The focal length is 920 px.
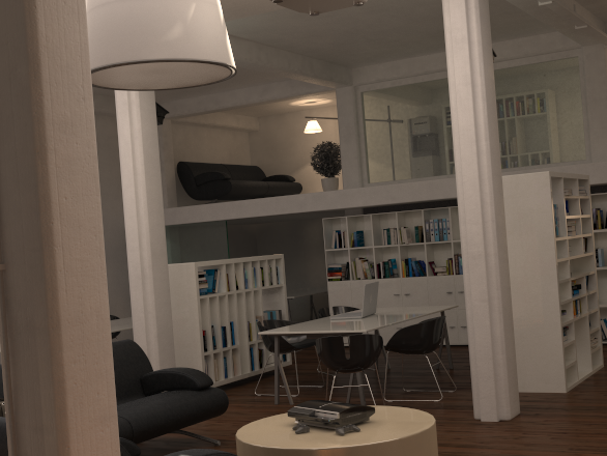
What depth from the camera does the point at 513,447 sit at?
857 centimetres

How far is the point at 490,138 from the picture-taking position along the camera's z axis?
986 centimetres

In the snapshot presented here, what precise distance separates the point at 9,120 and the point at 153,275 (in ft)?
26.1

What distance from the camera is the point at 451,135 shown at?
16.9m

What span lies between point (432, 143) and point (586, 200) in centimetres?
469

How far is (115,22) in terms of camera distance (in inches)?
302

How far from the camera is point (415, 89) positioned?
1724 cm

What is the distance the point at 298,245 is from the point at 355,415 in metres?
15.8

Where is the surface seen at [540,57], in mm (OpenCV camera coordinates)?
(4122, -2966, 15978)

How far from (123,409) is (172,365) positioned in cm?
358

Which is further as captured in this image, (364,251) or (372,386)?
(364,251)

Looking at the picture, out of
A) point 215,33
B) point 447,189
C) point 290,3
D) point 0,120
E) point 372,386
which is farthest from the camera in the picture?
point 447,189

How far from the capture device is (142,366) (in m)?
10.2

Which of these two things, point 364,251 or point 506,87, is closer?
point 506,87

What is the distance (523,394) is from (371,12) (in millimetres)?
5889

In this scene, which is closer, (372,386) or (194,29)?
(194,29)

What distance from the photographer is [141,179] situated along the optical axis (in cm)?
1224

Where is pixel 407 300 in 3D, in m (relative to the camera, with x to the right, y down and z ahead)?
(1.90, 1.32, 16.73)

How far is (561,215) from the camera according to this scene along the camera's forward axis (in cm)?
1168

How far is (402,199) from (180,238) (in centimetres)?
535

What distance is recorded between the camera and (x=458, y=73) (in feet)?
32.4

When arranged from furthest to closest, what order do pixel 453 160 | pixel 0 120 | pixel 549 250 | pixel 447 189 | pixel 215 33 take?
pixel 453 160
pixel 447 189
pixel 549 250
pixel 215 33
pixel 0 120

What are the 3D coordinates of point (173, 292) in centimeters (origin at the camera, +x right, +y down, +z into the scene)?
(-185, 92, 1307)
